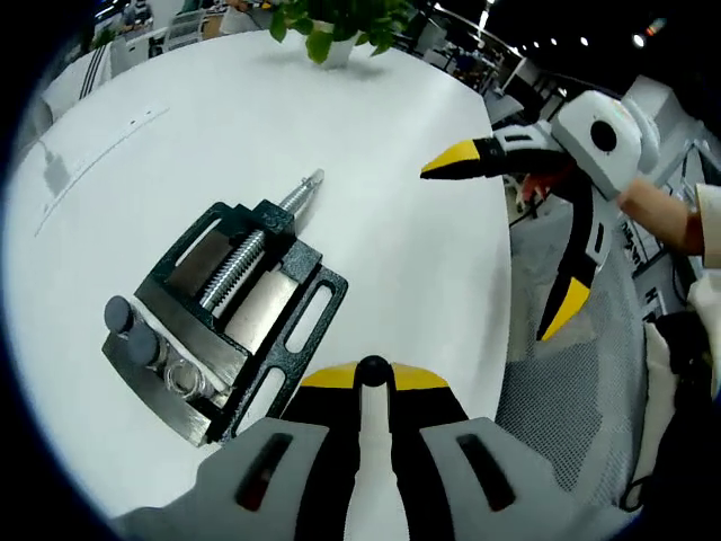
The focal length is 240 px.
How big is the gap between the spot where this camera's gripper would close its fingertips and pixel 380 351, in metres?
0.055

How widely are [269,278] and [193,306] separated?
0.052 metres

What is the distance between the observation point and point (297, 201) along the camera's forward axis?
0.163m

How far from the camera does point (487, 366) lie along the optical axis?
0.197 metres

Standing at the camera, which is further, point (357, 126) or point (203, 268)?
point (357, 126)

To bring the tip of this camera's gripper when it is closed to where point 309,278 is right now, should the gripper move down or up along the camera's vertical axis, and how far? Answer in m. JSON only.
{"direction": "up", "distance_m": 0.048}

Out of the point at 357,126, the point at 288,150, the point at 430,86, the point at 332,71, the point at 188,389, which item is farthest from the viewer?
the point at 430,86

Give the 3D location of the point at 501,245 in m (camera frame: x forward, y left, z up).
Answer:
(0.305, -0.191, 0.027)

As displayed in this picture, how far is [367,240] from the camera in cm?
21.6

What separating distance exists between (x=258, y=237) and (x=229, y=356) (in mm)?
74

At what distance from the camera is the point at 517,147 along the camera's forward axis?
140 mm

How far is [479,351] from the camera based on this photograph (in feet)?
0.664

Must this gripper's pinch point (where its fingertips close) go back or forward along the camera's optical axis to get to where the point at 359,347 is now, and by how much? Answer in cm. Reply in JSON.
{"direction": "forward", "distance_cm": 5.0}

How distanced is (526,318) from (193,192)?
0.398m

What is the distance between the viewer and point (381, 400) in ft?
0.492

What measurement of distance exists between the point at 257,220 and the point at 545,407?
1.025 feet

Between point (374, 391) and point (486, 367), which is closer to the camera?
point (374, 391)

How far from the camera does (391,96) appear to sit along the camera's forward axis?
1.504ft

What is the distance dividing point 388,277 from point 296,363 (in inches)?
4.11

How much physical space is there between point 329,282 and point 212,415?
0.122 meters

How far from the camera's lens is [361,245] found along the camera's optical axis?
21.1 centimetres

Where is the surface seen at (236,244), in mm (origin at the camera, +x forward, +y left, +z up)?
(142, 89, 13)

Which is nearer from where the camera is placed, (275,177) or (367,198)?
(275,177)

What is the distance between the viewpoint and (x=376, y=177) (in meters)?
0.268

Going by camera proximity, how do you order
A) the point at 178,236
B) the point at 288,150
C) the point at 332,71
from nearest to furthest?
the point at 178,236 → the point at 288,150 → the point at 332,71

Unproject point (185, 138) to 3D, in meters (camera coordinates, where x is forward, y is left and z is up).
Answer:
(0.199, 0.227, 0.156)

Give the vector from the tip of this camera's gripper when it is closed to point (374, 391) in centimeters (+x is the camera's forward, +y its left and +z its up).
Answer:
(3.7, 0.0, -3.2)
